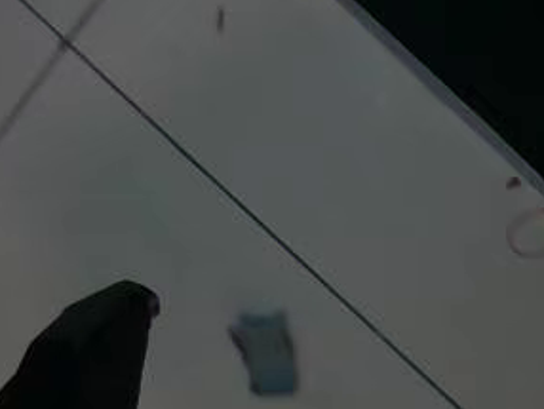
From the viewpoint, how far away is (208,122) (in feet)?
2.09

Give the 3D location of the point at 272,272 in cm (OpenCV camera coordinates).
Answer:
(0.2, 5.8, 66.0)

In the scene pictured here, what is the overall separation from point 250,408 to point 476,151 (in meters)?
0.31

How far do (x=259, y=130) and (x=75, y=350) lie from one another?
0.54 meters

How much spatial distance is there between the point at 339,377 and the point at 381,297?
0.281 ft

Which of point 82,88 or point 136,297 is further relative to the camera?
point 82,88

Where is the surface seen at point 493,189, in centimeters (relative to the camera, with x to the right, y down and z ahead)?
(17.6, -1.2, 59.8)

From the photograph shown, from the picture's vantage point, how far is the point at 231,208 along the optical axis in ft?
2.14

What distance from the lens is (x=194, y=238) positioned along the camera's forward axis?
66.7 cm

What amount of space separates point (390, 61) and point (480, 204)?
0.439 ft

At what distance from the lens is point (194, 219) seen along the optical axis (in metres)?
0.66

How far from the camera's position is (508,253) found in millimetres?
616

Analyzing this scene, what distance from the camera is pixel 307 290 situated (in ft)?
2.17

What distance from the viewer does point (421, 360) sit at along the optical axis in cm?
66.2

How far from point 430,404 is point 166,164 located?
311 millimetres

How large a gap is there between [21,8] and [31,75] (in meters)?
0.06

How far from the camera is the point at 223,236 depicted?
0.66 metres

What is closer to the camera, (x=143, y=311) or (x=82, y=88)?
(x=143, y=311)

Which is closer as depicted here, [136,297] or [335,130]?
[136,297]

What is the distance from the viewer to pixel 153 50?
0.64 meters

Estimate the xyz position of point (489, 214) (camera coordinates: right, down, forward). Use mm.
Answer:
(175, 7, 605)
